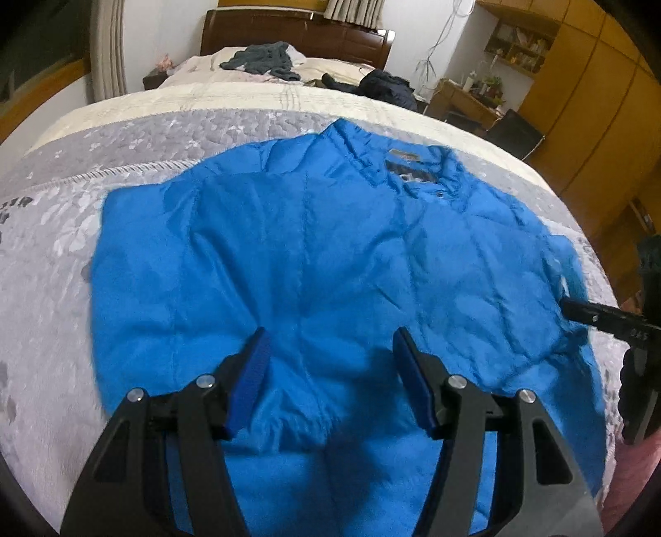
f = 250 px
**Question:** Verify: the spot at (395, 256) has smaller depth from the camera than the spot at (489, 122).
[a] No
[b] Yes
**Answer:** [b] Yes

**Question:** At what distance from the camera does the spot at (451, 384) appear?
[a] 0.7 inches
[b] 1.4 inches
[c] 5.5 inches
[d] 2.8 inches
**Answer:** [d] 2.8 inches

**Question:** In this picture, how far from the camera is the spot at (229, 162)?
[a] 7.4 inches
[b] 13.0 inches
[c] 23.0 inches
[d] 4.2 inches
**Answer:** [a] 7.4 inches

